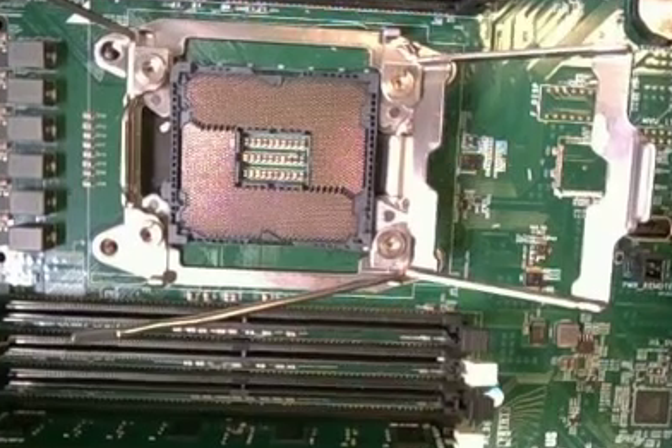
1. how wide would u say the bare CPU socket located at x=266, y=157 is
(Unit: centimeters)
It's about 5.8 cm across.
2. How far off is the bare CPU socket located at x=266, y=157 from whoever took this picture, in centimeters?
That's 19.7 cm.
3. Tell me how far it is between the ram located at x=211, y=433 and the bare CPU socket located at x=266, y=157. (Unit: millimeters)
About 80 mm, straight-line.
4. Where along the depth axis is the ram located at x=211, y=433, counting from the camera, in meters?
Approximately 0.189 m.
